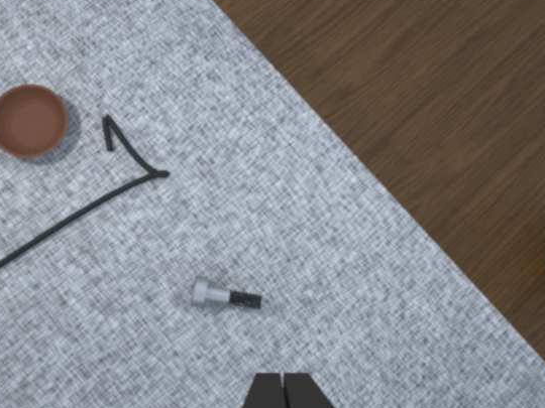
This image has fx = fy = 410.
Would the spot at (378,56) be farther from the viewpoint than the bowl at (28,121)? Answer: Yep
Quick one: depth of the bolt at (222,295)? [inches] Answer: It's about 15.4 in away.
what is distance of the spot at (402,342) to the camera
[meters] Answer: Around 0.436 m.
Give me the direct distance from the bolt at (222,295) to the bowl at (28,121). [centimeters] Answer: They're about 27.0 cm apart.
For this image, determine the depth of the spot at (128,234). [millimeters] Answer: It's about 409 mm away.
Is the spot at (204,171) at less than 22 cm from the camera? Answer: Nope
